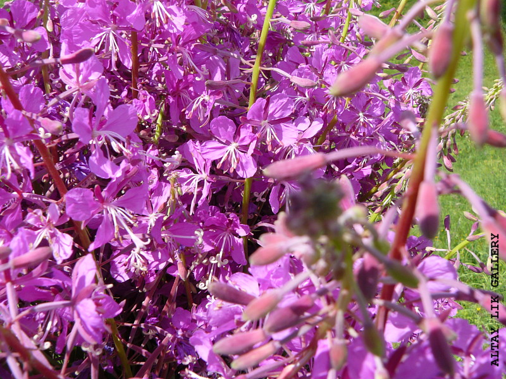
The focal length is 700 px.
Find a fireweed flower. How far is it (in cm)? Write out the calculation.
Position in the image: (109, 210)
Edges: (66, 203), (141, 213)
Size in the image = √((141 - 66)² + (213 - 203)²) = 76 px
Real size ≈ 2.4 cm
Depth = focal length · real size / size in the image = 700 · 2.4 / 76 = 22.1 cm
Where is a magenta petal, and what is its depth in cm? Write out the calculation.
Position in the image: (81, 204)
Edges: (67, 192), (93, 214)
Size in the image = √((93 - 67)² + (214 - 192)²) = 34 px
Real size ≈ 1.0 cm
Depth = focal length · real size / size in the image = 700 · 1.0 / 34 = 20.6 cm
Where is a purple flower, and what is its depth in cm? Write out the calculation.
Position in the image: (231, 147)
Edges: (212, 120), (251, 176)
Size in the image = √((251 - 212)² + (176 - 120)²) = 68 px
Real size ≈ 2.5 cm
Depth = focal length · real size / size in the image = 700 · 2.5 / 68 = 25.7 cm
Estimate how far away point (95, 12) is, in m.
0.238
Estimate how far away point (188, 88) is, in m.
0.268
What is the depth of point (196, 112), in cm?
26.4
